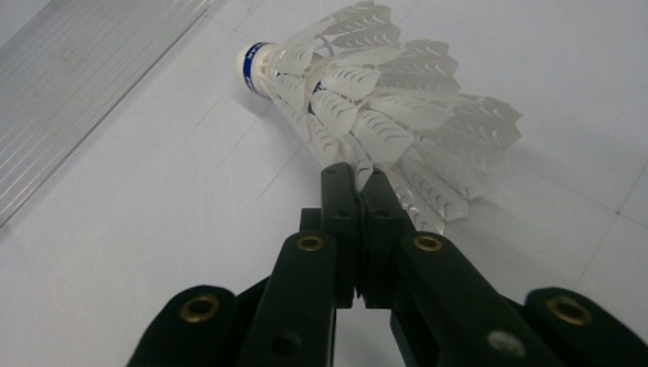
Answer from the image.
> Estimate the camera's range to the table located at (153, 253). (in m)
0.158
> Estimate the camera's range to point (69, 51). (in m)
0.239
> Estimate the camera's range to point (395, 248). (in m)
0.079
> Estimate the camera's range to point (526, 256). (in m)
0.119
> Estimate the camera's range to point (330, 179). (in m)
0.099
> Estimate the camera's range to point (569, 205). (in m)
0.121
